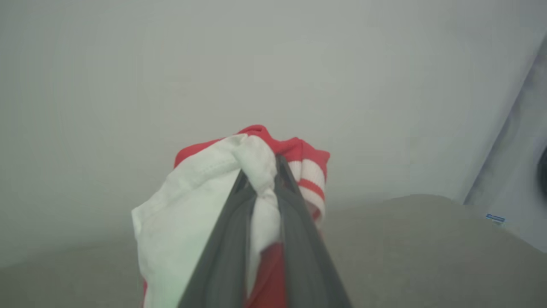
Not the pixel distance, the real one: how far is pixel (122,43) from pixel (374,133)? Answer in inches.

25 inches

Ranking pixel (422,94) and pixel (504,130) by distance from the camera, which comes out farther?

pixel (504,130)

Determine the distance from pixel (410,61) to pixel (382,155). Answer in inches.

11 inches

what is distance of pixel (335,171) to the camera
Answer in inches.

25 inches

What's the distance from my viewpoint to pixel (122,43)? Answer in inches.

15 inches

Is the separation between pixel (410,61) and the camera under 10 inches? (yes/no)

no

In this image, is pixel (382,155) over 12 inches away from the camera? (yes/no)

yes

